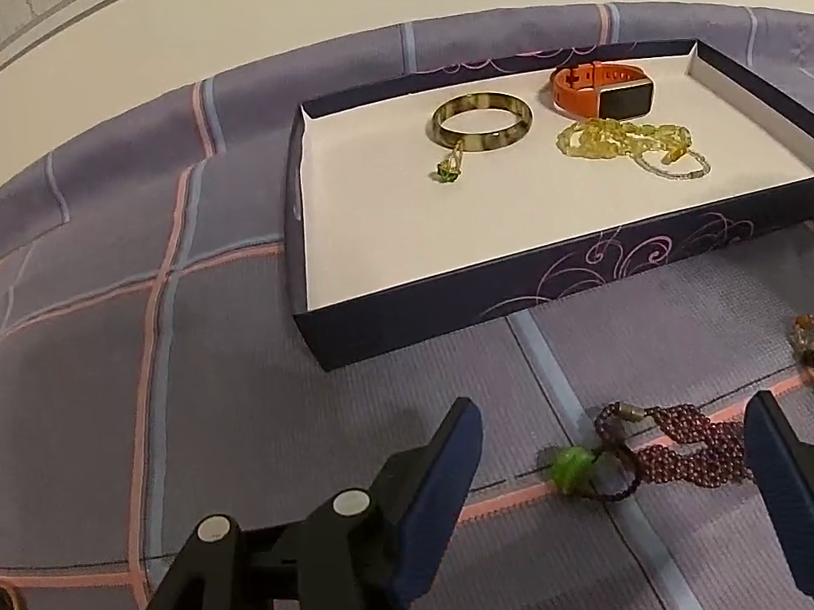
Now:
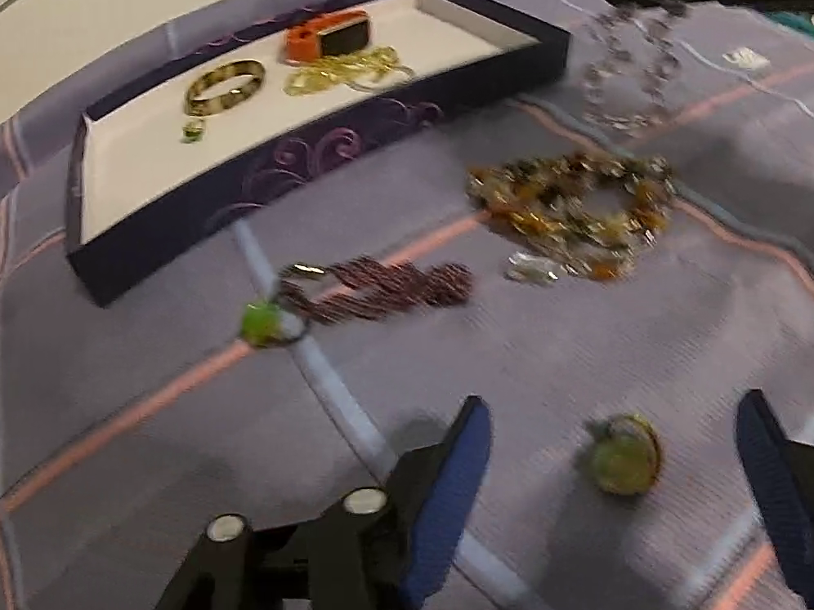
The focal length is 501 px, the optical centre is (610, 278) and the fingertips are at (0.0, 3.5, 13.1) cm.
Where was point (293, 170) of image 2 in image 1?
[597, 270]
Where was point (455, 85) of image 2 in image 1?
[769, 202]
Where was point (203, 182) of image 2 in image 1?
[493, 270]
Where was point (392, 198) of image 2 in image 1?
[707, 329]
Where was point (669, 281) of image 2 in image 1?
out of view
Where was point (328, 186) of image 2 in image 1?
[629, 294]
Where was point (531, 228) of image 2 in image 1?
out of view
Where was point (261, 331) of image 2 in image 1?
[577, 483]
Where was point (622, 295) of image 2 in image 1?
out of view
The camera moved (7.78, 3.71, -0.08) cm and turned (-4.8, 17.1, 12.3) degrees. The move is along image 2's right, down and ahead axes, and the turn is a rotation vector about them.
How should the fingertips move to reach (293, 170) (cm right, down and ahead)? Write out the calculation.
Same point in image 1: (597, 270)
Lens distortion: too large to triangulate
Estimated depth ≈ 19.1 cm
Right of the camera ≈ -14.4 cm
Down from the camera ≈ -4.9 cm
Offset = (right, down, depth) - fingertips = (-14.4, -4.9, 19.1) - (0.0, 3.5, 13.1) = (-14.4, -8.4, 6.0) cm
Between the fingers? no
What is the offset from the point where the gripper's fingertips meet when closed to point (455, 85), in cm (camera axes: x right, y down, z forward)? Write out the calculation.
Same point in image 1: (769, 202)
Lens distortion: too large to triangulate
Estimated depth ≈ 23.9 cm
Right of the camera ≈ -8.1 cm
Down from the camera ≈ -10.1 cm
Offset = (right, down, depth) - fingertips = (-8.1, -10.1, 23.9) - (0.0, 3.5, 13.1) = (-8.1, -13.6, 10.8) cm
Between the fingers? no
